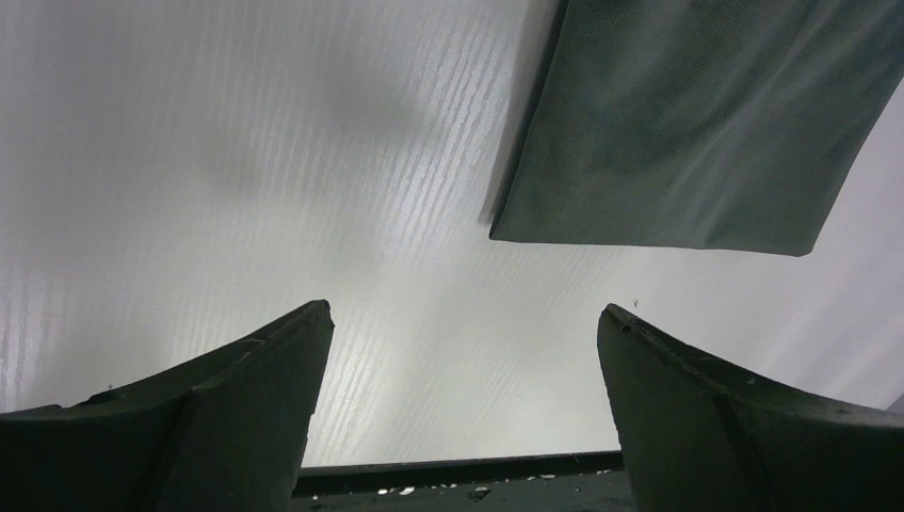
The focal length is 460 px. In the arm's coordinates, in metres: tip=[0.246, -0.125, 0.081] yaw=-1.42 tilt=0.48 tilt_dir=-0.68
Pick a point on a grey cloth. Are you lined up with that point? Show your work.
Grey cloth: at (713, 98)
Where the gripper would land: (403, 223)
Error right in the picture ≈ 0.145 m
Error up in the picture ≈ 0.047 m
Picture right, in the arm's axes = (cos(yaw), sin(yaw)) = (cos(-1.42), sin(-1.42)) = (0.150, -0.989)
Picture up, in the arm's axes = (-sin(yaw), cos(yaw)) = (0.989, 0.150)
Move = error right × picture right + error up × picture up = 0.145 × (0.150, -0.989) + 0.047 × (0.989, 0.150) = (0.068, -0.136) m
Goal = tip + move = (0.246, -0.125) + (0.068, -0.136) = (0.314, -0.261) m
Length of the move = √(0.068² + (-0.136)²) = 0.152 m
Lined up (within 0.02 m)? 0.152 ≥ 0.02, so no
